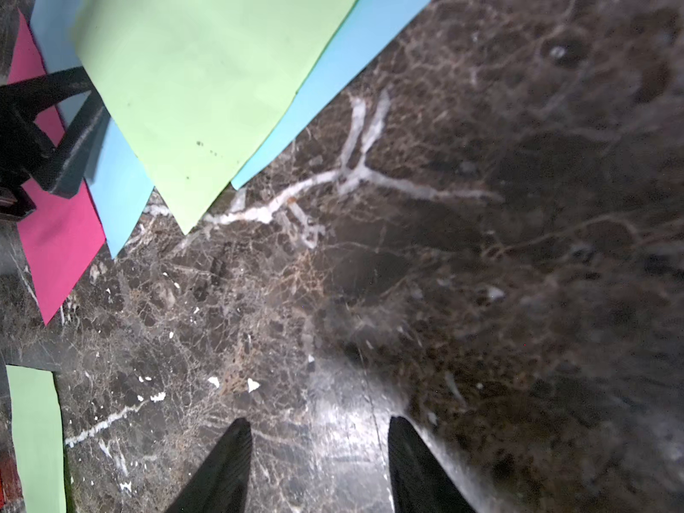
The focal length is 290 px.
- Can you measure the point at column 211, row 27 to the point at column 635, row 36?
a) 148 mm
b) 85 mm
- a
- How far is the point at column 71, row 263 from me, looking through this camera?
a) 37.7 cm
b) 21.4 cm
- b
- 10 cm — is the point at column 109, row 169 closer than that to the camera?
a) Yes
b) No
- b
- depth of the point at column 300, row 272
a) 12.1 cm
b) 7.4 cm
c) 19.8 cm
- a
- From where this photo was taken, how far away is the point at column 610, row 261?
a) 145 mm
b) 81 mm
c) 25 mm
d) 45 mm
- b
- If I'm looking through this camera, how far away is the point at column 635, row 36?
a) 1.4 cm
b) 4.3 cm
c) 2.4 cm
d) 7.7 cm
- d
